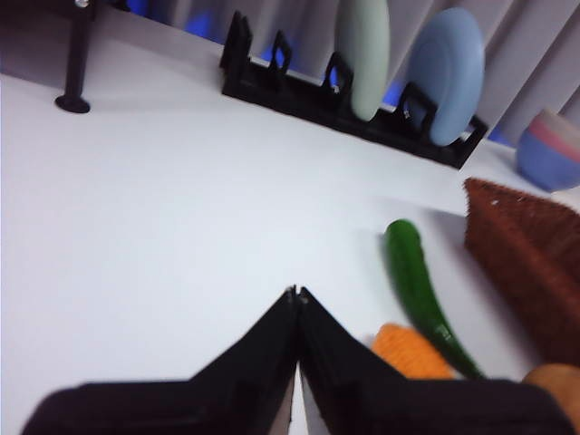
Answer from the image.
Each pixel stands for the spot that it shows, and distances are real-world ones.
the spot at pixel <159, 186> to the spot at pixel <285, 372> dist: 0.261m.
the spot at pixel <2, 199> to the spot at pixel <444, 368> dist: 0.287m.
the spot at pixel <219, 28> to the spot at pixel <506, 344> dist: 0.641m.
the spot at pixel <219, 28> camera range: 0.707m.
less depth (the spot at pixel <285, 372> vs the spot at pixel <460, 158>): The spot at pixel <285, 372>.
